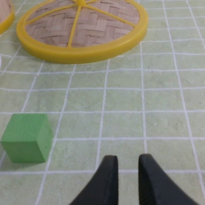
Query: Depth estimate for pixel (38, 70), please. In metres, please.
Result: Depth: 0.37 m.
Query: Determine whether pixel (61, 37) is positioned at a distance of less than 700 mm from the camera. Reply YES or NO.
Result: YES
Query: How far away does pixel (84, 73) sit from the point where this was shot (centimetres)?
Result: Maybe 36 cm.
